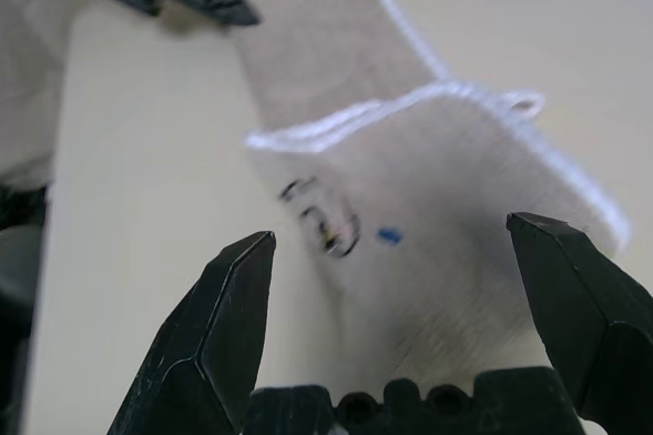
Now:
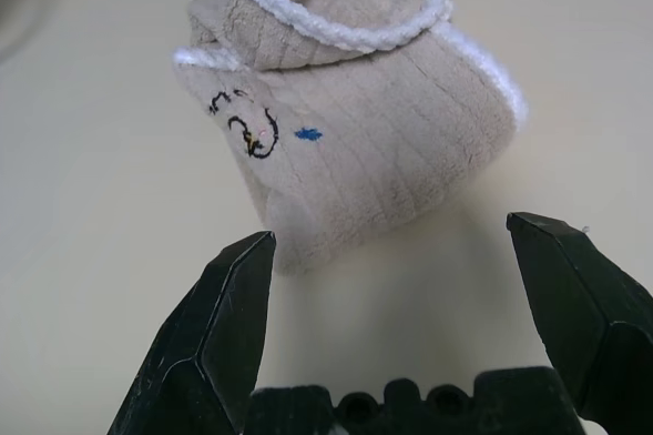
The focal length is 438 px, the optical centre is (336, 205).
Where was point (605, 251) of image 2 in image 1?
hidden
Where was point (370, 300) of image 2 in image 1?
hidden
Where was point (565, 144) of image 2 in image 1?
hidden
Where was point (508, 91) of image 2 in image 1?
hidden
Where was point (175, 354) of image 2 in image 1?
on the gripper
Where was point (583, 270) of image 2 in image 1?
on the gripper
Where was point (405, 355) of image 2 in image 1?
out of view
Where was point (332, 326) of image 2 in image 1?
out of view
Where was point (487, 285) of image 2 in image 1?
out of view
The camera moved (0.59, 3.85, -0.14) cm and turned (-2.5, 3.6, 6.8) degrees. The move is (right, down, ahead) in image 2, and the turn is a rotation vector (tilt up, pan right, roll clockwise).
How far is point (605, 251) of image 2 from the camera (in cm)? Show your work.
In image 1: hidden, so can't triangulate
Estimated depth ≈ 17.1 cm
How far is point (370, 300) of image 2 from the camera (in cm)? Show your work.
In image 1: hidden, so can't triangulate
Estimated depth ≈ 16.6 cm
